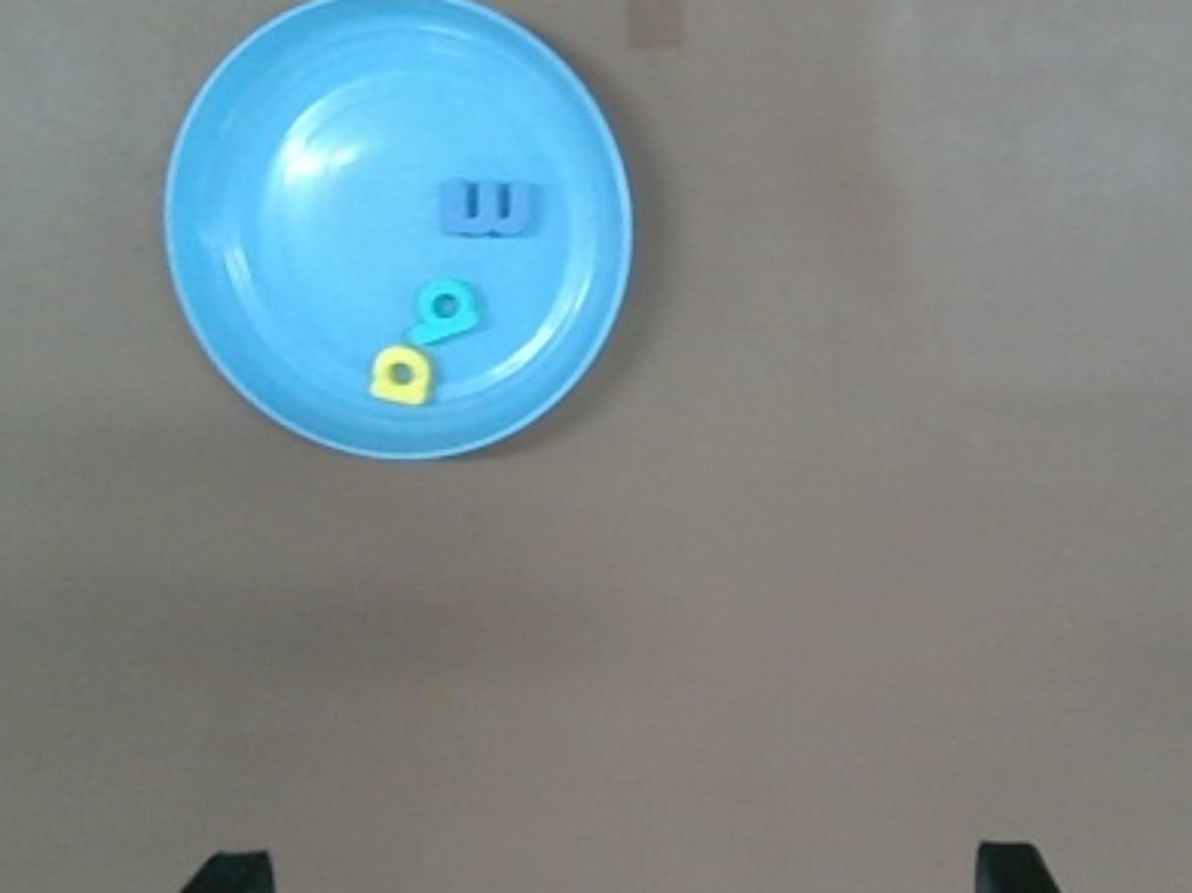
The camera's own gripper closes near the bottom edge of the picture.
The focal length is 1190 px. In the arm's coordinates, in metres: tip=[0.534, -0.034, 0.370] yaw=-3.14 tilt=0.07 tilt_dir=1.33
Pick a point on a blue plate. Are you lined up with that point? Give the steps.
Blue plate: at (273, 255)
Spot straight below the gripper: (698, 428)
Offset right in the picture ≈ -0.186 m
Offset up in the picture ≈ 0.081 m
Picture right, in the arm's axes = (cos(yaw), sin(yaw)) = (cos(-3.14), sin(-3.14)) = (-1.000, -0.002)
Picture up, in the arm's axes = (-sin(yaw), cos(yaw)) = (0.002, -1.000)
Move = offset right × picture right + offset up × picture up = -0.186 × (-1.000, -0.002) + 0.081 × (0.002, -1.000) = (0.186, -0.081) m
Target = tip + move = (0.534, -0.034) + (0.186, -0.081) = (0.720, -0.115) m
Distance to move = √(0.186² + (-0.081)²) = 0.203 m
Lined up (within 0.02 m)? 0.203 ≥ 0.02, so no
